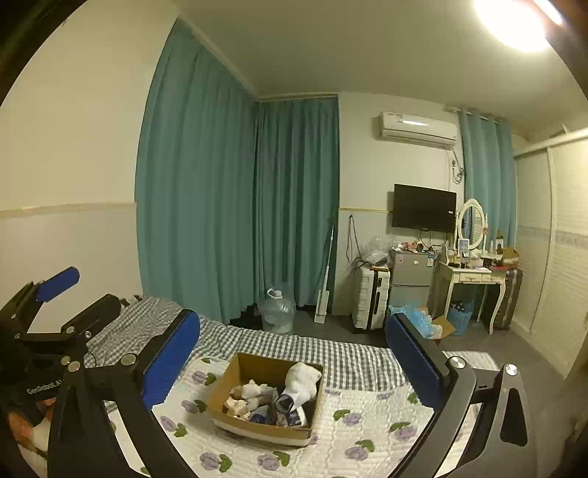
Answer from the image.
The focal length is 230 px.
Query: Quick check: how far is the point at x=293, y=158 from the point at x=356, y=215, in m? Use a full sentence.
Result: The point at x=293, y=158 and the point at x=356, y=215 sit about 0.906 metres from each other.
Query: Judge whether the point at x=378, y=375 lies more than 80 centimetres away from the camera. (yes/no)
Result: no
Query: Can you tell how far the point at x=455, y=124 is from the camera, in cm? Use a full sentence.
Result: Looking through the camera, the point at x=455, y=124 is about 179.7 centimetres away.
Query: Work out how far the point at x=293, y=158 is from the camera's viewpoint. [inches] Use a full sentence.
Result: The point at x=293, y=158 has a depth from the camera of 91.3 inches.
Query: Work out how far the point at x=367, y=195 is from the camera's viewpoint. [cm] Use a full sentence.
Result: The camera sees the point at x=367, y=195 at a depth of 216.2 centimetres.
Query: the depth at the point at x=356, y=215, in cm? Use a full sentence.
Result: Measured from the camera, the point at x=356, y=215 is 221.6 centimetres away.
